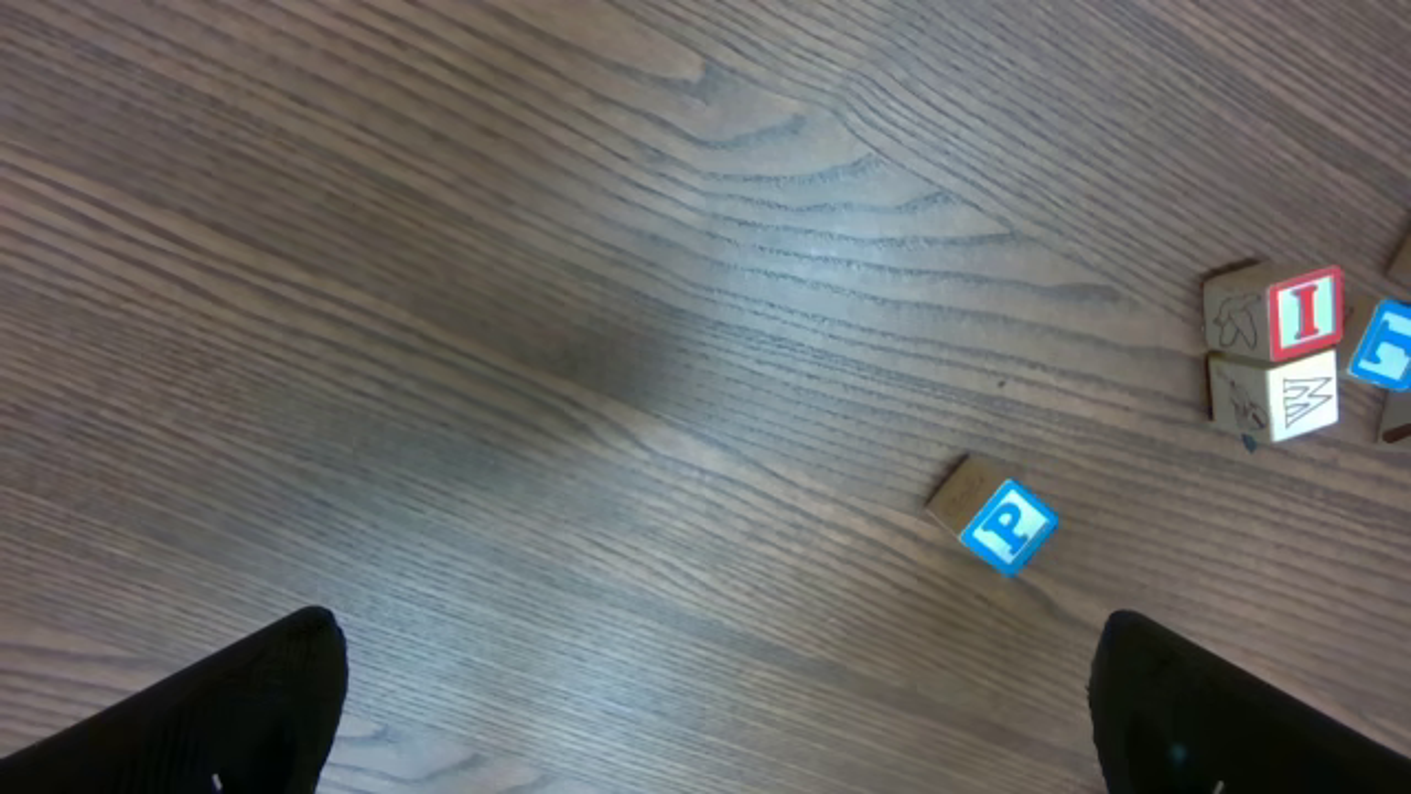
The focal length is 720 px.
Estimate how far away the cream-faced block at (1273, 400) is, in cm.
29.0
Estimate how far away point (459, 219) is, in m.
0.247
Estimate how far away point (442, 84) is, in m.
0.237
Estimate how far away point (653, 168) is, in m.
0.252
